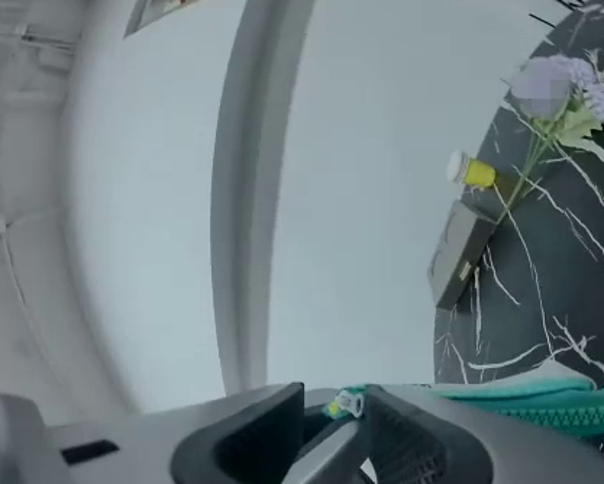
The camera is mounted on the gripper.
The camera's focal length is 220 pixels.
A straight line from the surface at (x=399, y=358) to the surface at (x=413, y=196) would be 61.7cm long.
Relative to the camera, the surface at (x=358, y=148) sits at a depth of 66.6cm.
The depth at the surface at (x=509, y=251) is 28.5cm.
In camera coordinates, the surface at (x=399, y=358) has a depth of 72.8cm.
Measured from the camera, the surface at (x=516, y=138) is 31.1cm away.
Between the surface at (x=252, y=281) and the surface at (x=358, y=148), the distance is 62.9cm.
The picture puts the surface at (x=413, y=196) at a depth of 62.9cm.
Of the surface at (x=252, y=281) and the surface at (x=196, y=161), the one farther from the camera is the surface at (x=252, y=281).
